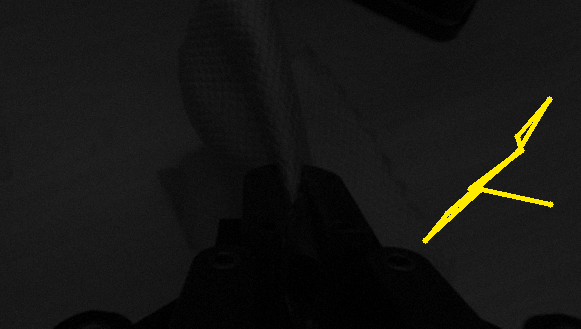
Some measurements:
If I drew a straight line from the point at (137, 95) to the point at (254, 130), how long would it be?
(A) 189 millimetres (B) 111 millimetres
B
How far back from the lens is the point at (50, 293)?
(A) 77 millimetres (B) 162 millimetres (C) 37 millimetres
B
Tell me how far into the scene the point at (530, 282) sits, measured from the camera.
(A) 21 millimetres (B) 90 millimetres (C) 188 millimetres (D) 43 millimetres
C
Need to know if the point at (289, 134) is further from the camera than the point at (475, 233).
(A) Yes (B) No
B
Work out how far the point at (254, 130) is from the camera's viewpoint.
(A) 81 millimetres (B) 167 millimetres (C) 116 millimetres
C
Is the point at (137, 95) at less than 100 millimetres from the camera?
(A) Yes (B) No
B
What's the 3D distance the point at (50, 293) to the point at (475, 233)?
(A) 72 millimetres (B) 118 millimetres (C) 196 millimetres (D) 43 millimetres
C
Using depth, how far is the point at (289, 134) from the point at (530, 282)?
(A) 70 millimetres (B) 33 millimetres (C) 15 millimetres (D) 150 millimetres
D
